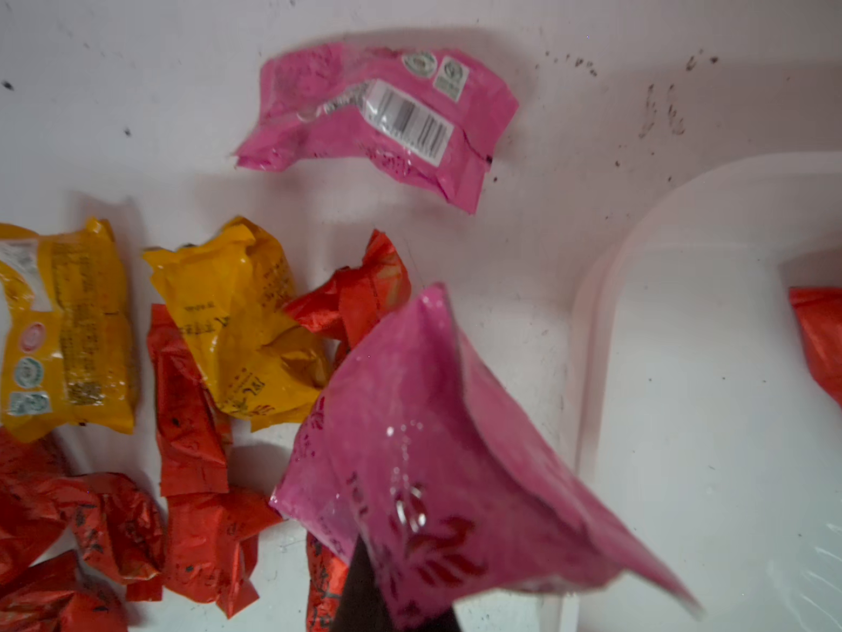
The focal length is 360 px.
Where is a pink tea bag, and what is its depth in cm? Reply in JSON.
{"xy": [417, 111], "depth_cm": 13.8}
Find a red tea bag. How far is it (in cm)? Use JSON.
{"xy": [11, 523], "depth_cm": 20.5}
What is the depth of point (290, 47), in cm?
19.1
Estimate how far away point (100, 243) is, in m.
0.196
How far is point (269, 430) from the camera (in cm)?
21.0
